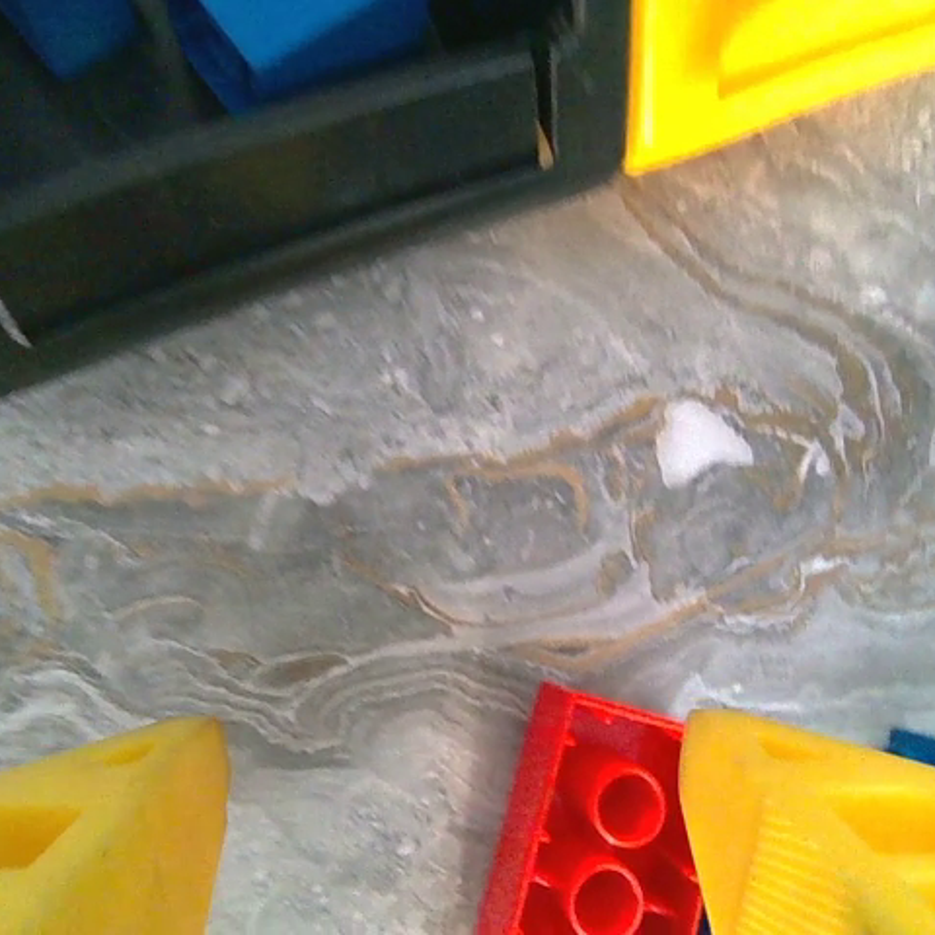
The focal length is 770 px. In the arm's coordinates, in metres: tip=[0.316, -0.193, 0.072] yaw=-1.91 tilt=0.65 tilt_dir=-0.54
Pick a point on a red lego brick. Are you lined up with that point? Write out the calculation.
Red lego brick: pixel (593, 858)
Where the gripper would land, going straight down: (407, 702)
Error right in the picture ≈ 0.030 m
Error up in the picture ≈ -0.023 m
Picture right, in the arm's axes = (cos(yaw), sin(yaw)) = (cos(-1.91), sin(-1.91)) = (-0.333, -0.943)
Picture up, in the arm's axes = (-sin(yaw), cos(yaw)) = (0.943, -0.333)
Move = error right × picture right + error up × picture up = 0.030 × (-0.333, -0.943) + (-0.023) × (0.943, -0.333) = (-0.032, -0.021) m
Goal = tip + move = (0.316, -0.193) + (-0.032, -0.021) = (0.284, -0.214) m
Length of the move = √((-0.032)² + (-0.021)²) = 0.038 m
Lined up (within 0.02 m)? 0.038 ≥ 0.02, so no
